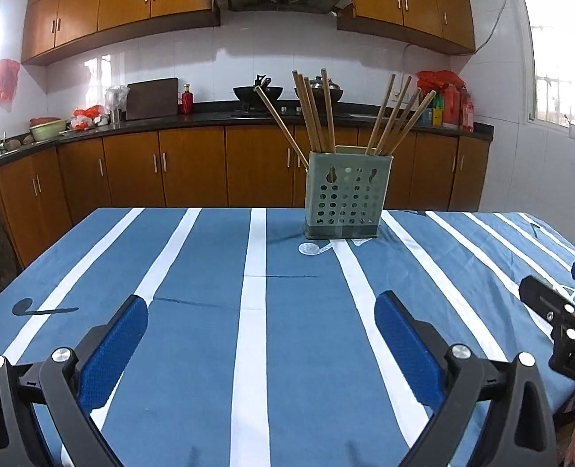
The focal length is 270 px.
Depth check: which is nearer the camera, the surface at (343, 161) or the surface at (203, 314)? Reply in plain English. the surface at (203, 314)
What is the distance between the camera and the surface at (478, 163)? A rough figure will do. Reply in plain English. It's about 65 inches away.
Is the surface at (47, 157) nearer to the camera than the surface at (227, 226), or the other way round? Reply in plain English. The surface at (227, 226), I think.
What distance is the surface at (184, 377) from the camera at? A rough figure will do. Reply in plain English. Somewhere near 8 inches.
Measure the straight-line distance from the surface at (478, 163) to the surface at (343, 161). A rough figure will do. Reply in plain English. My estimate is 76 inches.
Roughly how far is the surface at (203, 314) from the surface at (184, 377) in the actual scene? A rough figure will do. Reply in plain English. roughly 3 inches
